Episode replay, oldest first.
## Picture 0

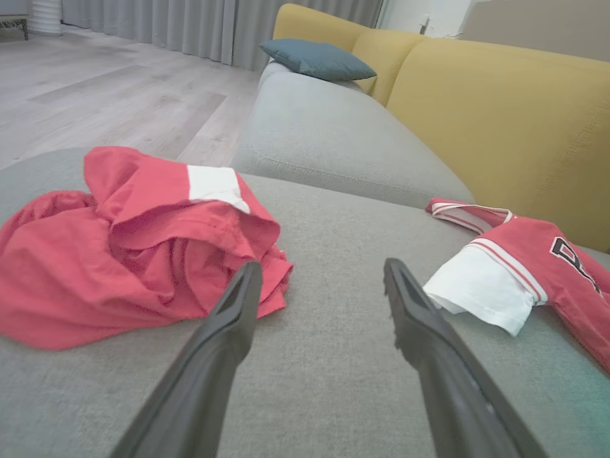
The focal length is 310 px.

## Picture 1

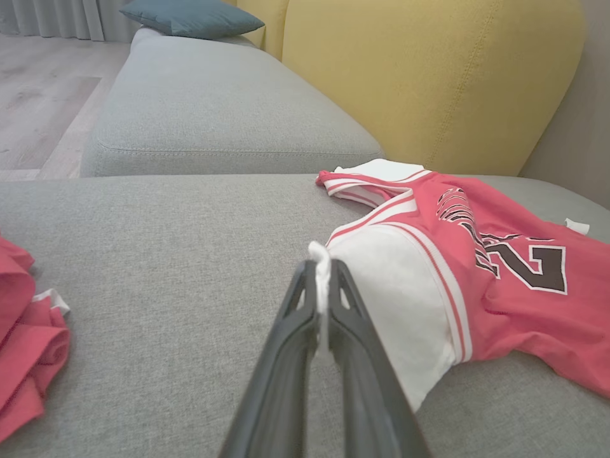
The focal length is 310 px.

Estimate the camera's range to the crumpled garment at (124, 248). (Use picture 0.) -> About 20.5 centimetres.
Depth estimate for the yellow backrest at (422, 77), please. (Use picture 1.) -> About 59.8 centimetres from the camera.
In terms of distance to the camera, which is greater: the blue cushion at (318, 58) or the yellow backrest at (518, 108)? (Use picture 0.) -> The blue cushion is further.
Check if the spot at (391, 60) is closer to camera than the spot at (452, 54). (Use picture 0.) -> no
